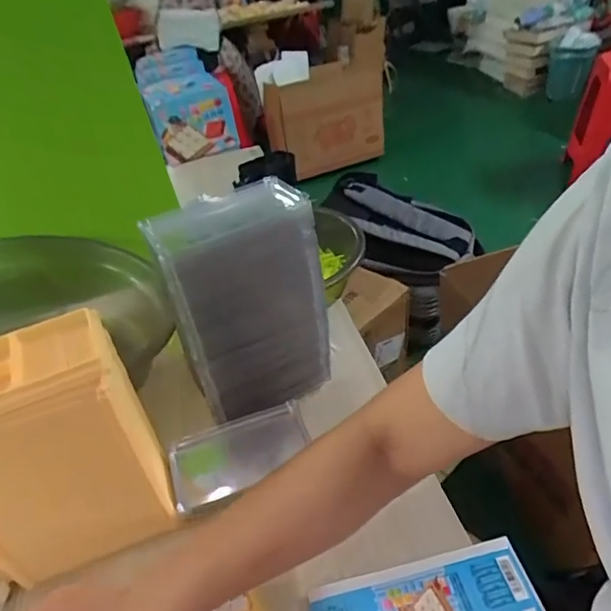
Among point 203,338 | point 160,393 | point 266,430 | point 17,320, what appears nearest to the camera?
point 203,338

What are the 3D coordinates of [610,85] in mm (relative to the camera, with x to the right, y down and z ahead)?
(1432, -1034, 2358)

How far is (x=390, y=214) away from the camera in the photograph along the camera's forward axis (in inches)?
59.11

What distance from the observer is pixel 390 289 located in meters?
1.242

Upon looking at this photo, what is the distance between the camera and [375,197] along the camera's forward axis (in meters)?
1.570

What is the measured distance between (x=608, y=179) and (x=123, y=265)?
584mm

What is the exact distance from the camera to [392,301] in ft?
3.965

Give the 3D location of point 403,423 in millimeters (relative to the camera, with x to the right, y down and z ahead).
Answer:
(68, 82, 350)

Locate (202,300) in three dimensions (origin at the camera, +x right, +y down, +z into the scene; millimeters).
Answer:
(-91, -4, 446)

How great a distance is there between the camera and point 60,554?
1.420 feet

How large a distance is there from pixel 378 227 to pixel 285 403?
97.1cm

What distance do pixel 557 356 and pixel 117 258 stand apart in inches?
22.26

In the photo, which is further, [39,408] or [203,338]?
[203,338]

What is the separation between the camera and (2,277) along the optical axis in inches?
26.18

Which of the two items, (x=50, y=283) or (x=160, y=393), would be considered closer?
(x=160, y=393)

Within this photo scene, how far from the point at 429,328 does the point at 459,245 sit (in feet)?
0.838

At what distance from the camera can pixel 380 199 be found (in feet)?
5.128

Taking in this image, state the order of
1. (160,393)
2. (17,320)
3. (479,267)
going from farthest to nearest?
(479,267) → (17,320) → (160,393)

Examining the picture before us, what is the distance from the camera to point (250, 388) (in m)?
0.523

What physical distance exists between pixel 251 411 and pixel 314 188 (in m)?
1.922

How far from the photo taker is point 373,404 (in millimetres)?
377

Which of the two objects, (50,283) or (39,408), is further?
(50,283)

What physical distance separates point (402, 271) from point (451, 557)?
993 millimetres
